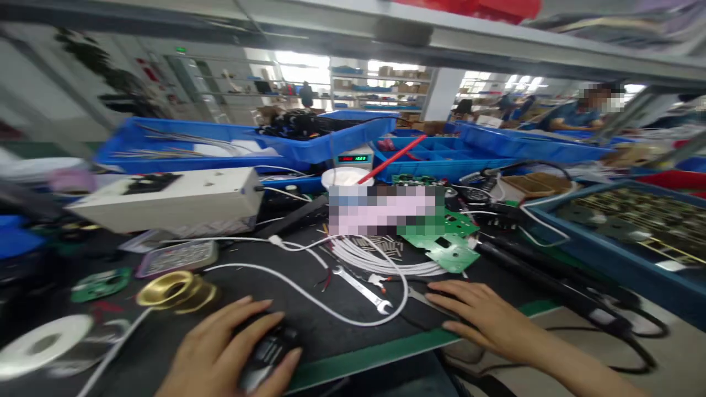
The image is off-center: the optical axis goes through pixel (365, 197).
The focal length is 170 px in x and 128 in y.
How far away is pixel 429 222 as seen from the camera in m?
0.351

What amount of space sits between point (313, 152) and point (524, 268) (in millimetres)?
537

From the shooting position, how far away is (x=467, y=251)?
318 mm

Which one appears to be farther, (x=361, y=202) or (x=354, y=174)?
(x=361, y=202)

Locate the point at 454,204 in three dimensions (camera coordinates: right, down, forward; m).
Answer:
(0.269, 0.028, 0.517)

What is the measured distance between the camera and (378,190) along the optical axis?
20.90 inches

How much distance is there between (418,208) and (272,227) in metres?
0.302

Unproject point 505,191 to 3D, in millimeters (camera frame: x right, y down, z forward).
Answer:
(421, -23, 515)

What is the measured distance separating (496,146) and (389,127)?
37.8 centimetres

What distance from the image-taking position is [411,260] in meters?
0.335

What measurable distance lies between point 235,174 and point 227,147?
1.244 feet

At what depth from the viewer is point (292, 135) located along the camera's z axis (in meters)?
0.507

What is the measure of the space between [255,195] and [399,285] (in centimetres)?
33.9

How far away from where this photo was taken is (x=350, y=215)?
0.375 metres

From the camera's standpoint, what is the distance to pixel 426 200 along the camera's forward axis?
1.172 feet

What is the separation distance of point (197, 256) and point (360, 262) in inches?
11.53

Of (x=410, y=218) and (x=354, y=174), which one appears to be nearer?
(x=410, y=218)

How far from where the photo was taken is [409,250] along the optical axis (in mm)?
354

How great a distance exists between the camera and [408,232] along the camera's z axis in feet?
1.166

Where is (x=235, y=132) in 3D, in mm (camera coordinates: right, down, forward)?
(-445, -298, 587)
